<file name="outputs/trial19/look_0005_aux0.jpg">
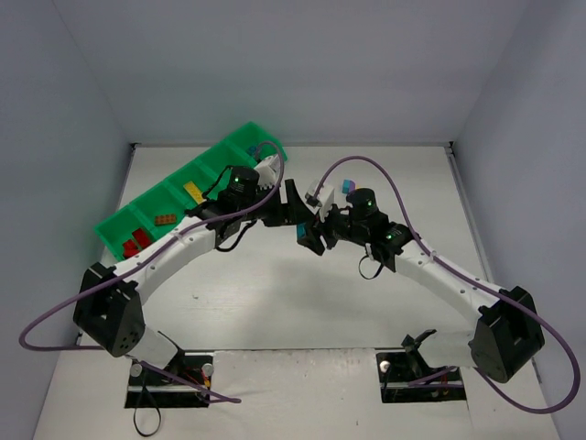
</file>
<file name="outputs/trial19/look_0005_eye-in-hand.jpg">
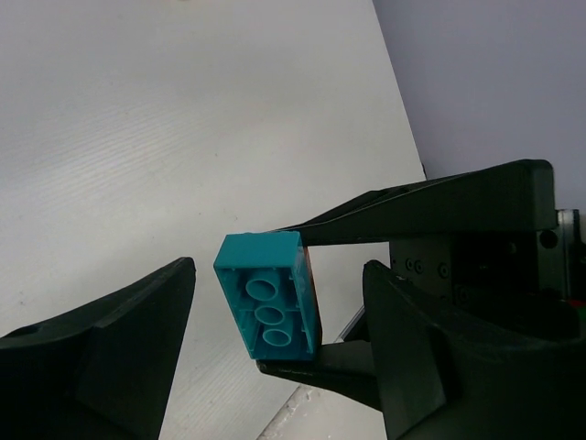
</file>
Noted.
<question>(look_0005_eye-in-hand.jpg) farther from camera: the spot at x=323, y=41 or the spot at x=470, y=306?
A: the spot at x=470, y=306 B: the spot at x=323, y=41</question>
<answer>B</answer>
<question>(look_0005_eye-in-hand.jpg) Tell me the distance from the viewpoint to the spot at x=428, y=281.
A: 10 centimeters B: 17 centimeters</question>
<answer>B</answer>
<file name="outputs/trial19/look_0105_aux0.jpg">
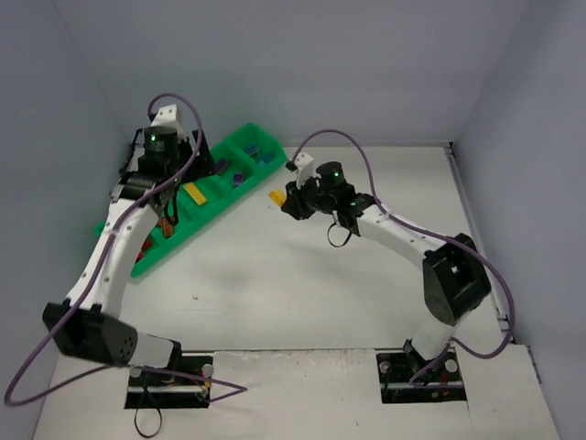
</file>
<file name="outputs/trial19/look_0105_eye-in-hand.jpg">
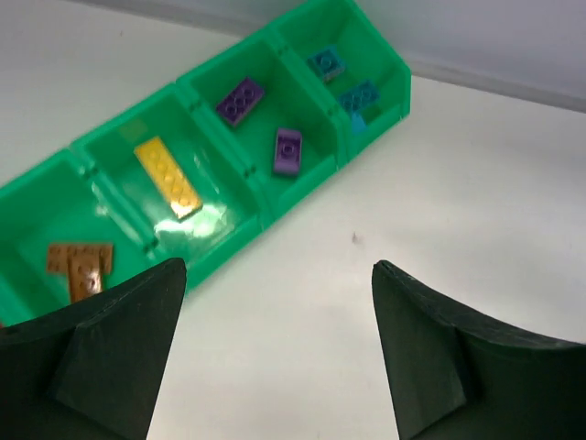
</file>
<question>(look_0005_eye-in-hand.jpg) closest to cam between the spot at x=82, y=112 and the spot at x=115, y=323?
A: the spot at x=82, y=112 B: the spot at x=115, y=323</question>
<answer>B</answer>
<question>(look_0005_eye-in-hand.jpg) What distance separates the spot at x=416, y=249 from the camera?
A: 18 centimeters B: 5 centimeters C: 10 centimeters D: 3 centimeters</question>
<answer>A</answer>
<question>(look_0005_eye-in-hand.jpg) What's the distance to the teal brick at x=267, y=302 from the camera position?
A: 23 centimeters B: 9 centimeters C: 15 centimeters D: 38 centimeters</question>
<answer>C</answer>
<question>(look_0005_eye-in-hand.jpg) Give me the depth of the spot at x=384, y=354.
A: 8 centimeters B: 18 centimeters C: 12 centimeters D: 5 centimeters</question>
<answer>C</answer>
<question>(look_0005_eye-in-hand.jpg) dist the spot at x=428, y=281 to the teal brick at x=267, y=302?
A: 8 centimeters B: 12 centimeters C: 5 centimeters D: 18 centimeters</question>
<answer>A</answer>
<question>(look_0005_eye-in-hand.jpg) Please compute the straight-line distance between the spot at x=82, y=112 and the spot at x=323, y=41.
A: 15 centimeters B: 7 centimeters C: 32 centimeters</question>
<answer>C</answer>
